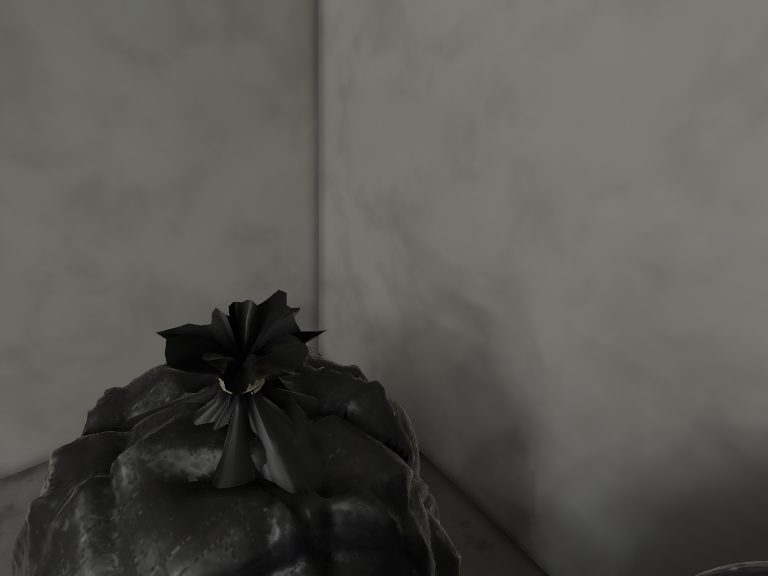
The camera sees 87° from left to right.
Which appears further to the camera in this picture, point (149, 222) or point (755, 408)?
point (149, 222)

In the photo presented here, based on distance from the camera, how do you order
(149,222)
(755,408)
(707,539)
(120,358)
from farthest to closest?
(120,358) > (149,222) > (707,539) > (755,408)

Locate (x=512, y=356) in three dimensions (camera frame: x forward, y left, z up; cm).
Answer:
(76.0, -24.1, -12.8)

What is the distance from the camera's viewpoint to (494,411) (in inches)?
32.71

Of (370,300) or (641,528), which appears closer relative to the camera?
(641,528)

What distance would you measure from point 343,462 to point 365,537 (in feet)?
0.208

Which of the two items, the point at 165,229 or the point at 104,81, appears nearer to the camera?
the point at 104,81

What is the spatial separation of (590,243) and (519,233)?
11.8 cm

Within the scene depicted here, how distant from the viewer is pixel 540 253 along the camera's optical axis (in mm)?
662

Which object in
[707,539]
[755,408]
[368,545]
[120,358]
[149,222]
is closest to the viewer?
[368,545]

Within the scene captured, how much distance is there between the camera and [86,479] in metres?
0.340

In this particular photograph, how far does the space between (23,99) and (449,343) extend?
35.63 inches

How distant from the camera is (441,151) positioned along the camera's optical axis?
76.9 centimetres

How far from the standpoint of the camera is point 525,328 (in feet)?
2.367

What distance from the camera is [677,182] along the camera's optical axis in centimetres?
49.6

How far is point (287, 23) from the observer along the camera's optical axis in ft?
3.013

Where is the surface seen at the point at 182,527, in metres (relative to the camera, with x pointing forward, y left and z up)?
(0.310, 0.154, -0.183)

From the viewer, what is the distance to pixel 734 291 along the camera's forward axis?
48.0cm

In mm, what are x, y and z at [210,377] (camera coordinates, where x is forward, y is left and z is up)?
(446, 191, -99)

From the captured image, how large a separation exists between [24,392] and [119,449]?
2.436ft

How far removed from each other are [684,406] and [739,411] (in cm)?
5.8

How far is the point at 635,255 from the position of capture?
55.3 centimetres

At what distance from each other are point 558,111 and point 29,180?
3.022 feet
